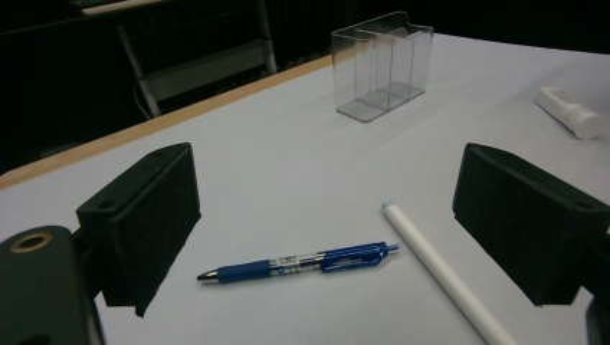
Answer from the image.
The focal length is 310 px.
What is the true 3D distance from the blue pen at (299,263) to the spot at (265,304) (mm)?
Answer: Approx. 36 millimeters
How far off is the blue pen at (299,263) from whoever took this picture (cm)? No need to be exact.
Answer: Approx. 23 centimeters
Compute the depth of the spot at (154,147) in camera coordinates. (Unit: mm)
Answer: Approx. 414 millimeters
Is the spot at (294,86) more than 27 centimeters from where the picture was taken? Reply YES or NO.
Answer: YES
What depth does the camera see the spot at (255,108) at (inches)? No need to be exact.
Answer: Approx. 19 inches
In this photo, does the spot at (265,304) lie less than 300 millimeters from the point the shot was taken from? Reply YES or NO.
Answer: YES
